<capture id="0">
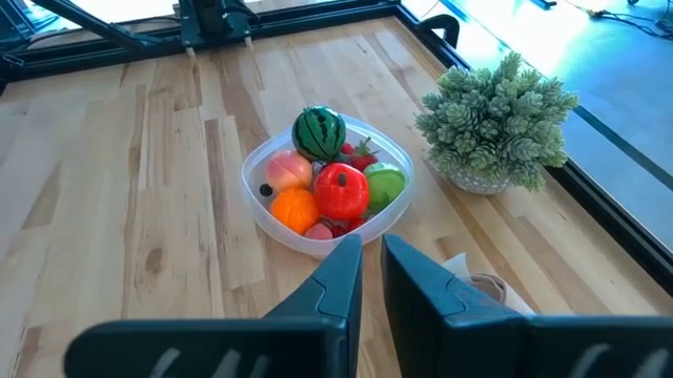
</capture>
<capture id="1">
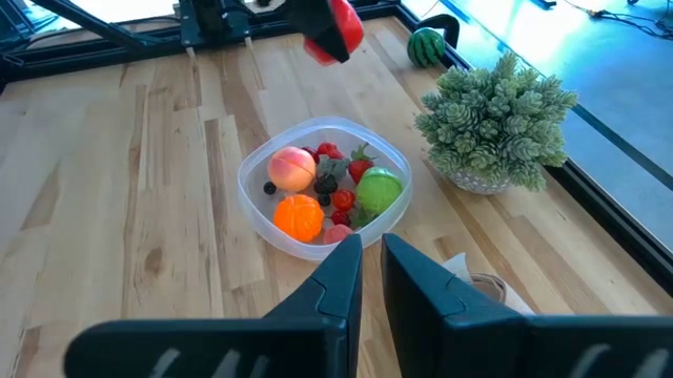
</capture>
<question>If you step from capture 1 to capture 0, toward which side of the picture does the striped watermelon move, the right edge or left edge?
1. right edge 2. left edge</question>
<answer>2</answer>
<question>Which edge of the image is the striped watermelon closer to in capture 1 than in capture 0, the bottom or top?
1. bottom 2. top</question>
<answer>2</answer>
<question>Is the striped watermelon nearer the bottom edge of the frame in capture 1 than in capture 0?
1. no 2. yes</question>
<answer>1</answer>
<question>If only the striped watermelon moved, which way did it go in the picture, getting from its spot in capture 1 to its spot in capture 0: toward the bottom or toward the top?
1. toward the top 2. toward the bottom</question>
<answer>2</answer>
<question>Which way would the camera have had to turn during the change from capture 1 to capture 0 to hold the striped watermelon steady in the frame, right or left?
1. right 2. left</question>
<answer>2</answer>
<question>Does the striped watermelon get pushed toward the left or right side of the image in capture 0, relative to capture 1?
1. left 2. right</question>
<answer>1</answer>
